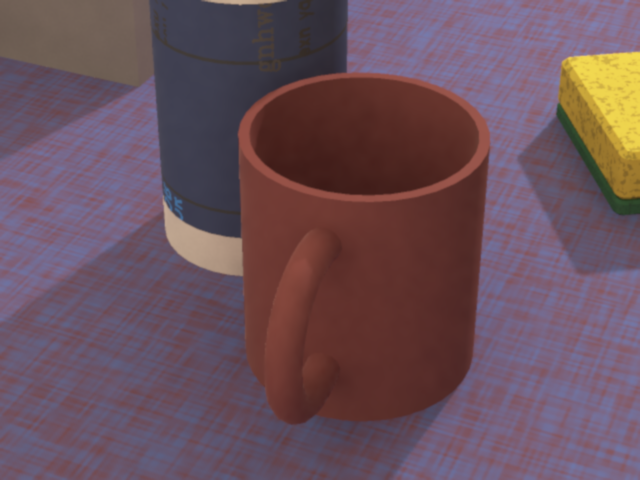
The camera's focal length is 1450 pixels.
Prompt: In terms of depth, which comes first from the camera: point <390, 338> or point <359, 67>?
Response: point <390, 338>

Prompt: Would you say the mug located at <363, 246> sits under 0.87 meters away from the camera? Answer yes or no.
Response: Yes.

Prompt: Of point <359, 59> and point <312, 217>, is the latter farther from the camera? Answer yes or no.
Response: No.

